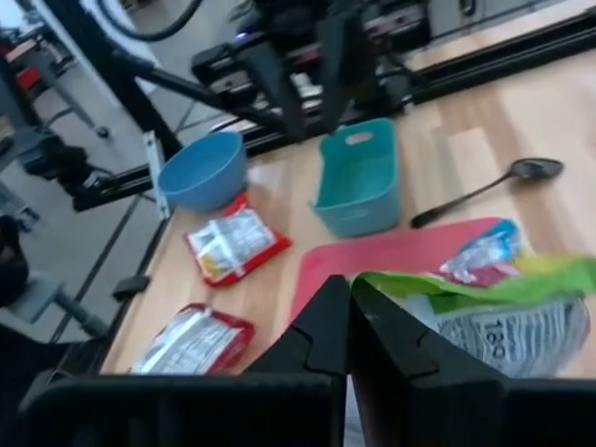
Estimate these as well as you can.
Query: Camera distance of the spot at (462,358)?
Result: about 62 mm
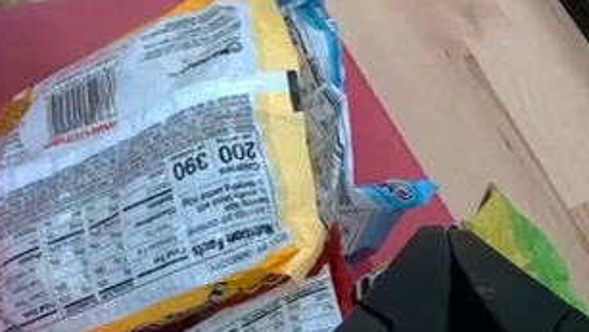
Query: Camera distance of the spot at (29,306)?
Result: about 220 mm
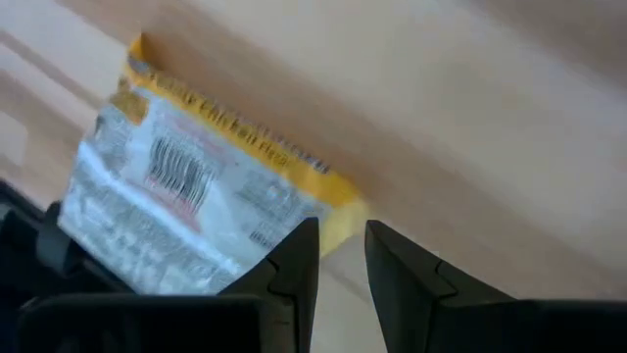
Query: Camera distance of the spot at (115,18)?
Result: about 164 mm
